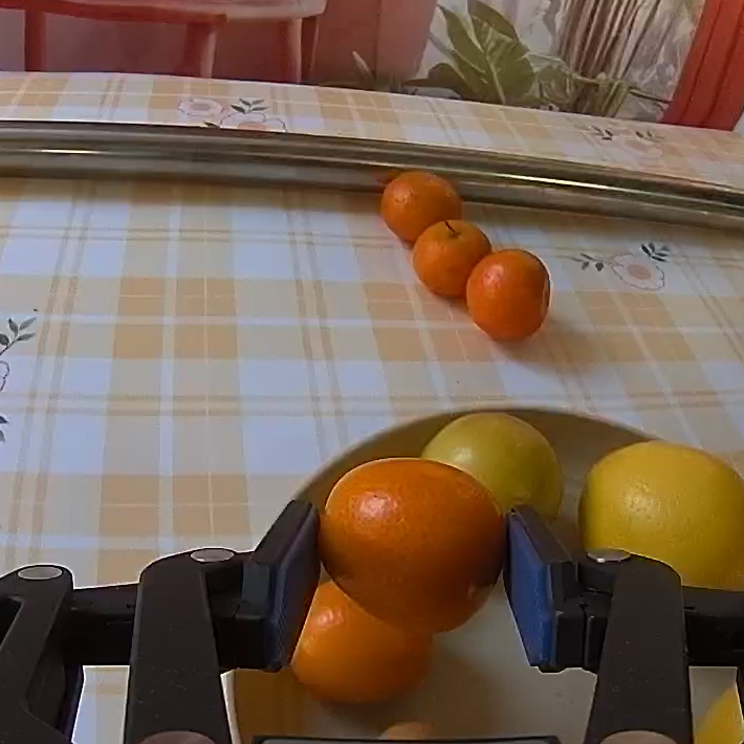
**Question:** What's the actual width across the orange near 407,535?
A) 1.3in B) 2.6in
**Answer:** A) 1.3in

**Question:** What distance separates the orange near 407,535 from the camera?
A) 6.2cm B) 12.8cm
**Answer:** B) 12.8cm

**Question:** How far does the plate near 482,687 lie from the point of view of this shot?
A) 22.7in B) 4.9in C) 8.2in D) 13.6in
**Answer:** C) 8.2in

